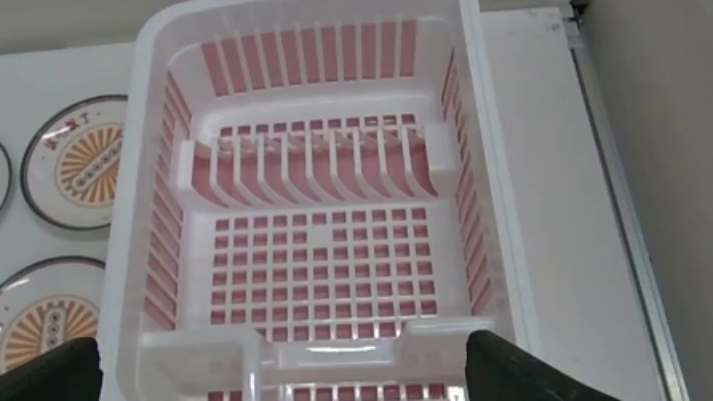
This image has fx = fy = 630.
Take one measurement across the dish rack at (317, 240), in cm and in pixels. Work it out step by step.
True size: about 31.0 cm
Opposite edges: (114, 217), (512, 208)
Apparent size = sqrt((512 - 114)^2 + (217 - 208)^2) = 398 px
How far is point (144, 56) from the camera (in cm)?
57.6
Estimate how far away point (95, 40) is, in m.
0.799
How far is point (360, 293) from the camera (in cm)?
60.0
